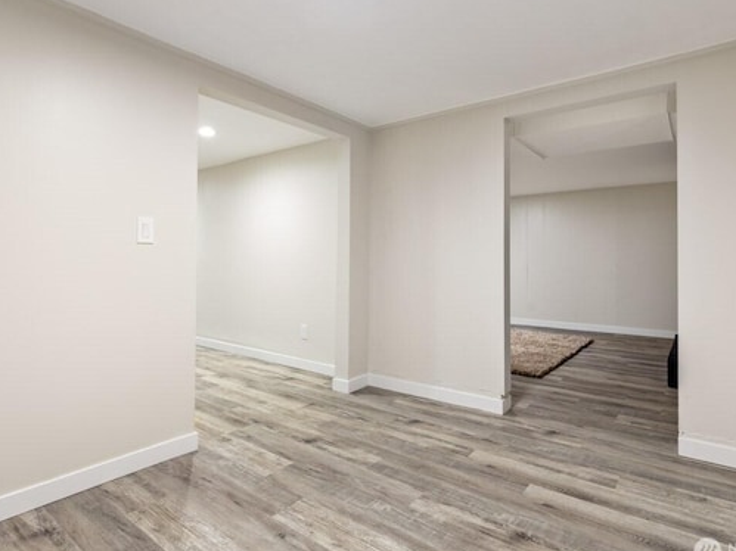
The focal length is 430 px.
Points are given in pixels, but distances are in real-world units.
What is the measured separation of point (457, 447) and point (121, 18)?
282 cm

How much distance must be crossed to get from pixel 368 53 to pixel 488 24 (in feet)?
2.13

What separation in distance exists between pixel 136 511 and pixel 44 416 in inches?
22.5

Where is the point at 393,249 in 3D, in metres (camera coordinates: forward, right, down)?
(3.64, 0.21, -0.22)

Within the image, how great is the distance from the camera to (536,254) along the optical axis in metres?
7.51

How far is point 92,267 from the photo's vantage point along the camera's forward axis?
6.57 ft

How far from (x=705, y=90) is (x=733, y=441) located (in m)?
1.86

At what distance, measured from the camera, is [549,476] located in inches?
87.0

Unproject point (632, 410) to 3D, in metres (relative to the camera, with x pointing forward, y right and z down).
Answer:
(3.20, 1.91, 0.97)

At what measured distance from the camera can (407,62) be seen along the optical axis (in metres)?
2.44

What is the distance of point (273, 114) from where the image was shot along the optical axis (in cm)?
290

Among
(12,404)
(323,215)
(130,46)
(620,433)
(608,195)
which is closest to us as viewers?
(12,404)

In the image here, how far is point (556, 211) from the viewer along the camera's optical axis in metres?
7.28

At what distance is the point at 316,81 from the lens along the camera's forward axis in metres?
2.72

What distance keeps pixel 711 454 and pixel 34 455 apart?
3.28m

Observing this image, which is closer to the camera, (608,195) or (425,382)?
(425,382)

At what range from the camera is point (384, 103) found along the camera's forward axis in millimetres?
3116

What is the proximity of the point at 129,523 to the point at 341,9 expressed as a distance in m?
2.36

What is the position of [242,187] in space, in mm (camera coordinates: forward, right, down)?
(4862, -1425, -1001)

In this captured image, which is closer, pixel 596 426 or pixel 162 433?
pixel 162 433

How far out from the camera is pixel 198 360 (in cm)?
463

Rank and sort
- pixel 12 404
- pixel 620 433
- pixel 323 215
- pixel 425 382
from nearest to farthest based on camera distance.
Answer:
1. pixel 12 404
2. pixel 620 433
3. pixel 425 382
4. pixel 323 215

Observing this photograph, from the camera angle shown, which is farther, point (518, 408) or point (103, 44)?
point (518, 408)
